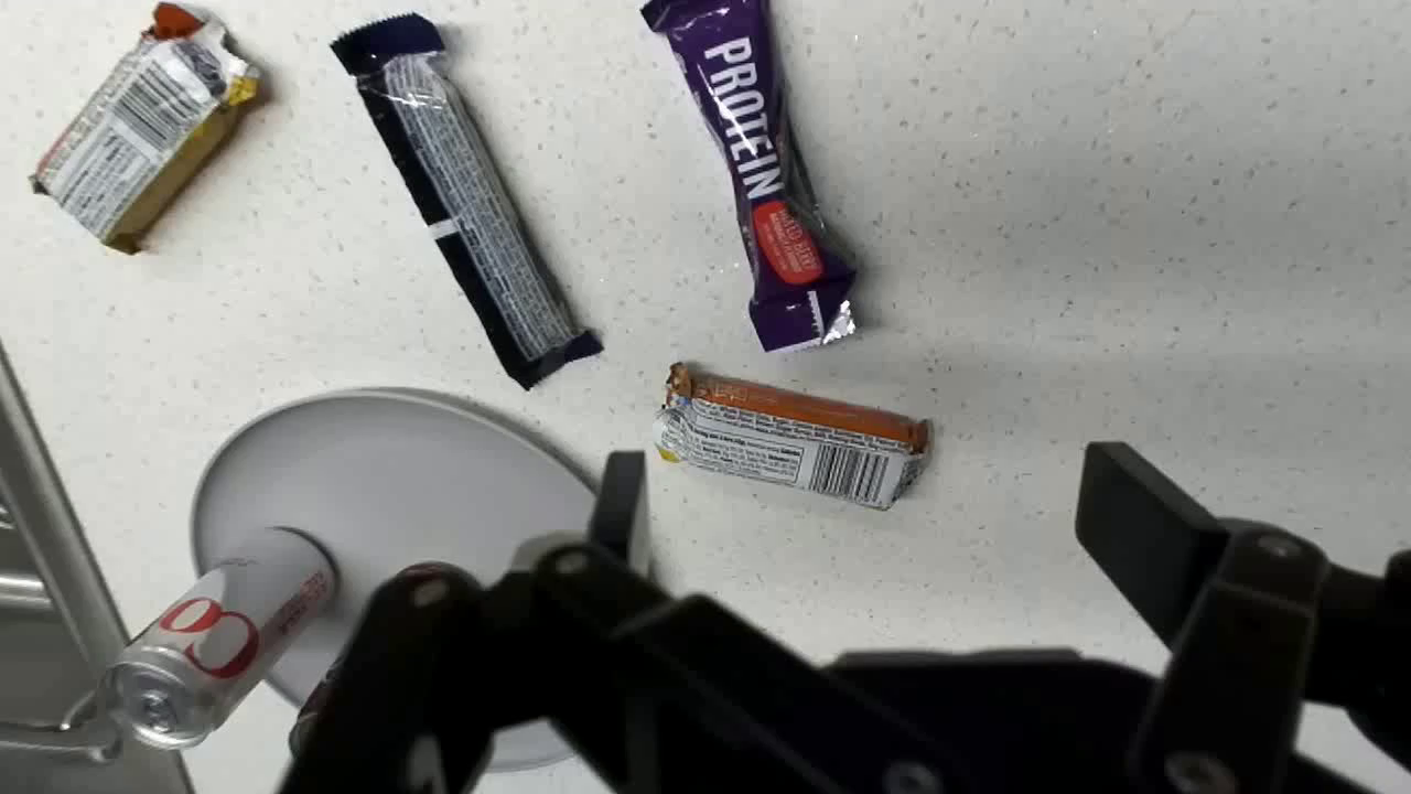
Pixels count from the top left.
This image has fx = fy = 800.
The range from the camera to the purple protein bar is 30.0 cm.
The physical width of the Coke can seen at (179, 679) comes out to 5.5 cm.
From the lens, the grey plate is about 42.4 cm away.
